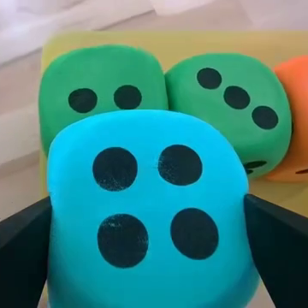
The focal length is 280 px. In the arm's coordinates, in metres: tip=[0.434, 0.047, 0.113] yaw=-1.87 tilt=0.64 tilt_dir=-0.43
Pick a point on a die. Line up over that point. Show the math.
Die: at (145, 213)
Spot straight below the gripper: (152, 204)
Gap right in the image ≈ -0.005 m
Gap up in the image ≈ -0.005 m
Image right, in the arm's axes = (cos(yaw), sin(yaw)) = (cos(-1.87), sin(-1.87)) = (-0.295, -0.956)
Image up, in the arm's axes = (-sin(yaw), cos(yaw)) = (0.956, -0.295)
Move = gap right * image right + gap up * image up = -0.005 * (-0.295, -0.956) + (-0.005) * (0.956, -0.295) = (-0.003, 0.006) m
Goal = tip + move = (0.434, 0.047) + (-0.003, 0.006) = (0.431, 0.053) m
Distance to move = sqrt((-0.003)^2 + 0.006^2) = 0.007 m
Lined up before the move (within 0.02 m)? 0.007 < 0.02, so yes
